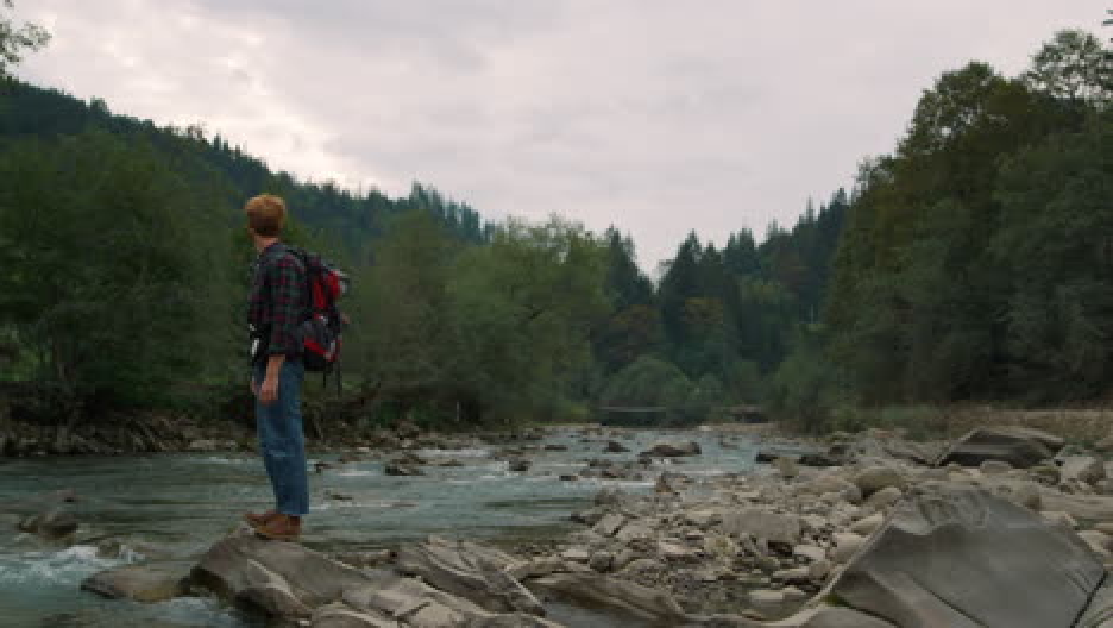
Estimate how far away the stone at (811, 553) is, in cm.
996.9
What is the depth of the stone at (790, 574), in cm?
905.5
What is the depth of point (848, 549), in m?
9.383
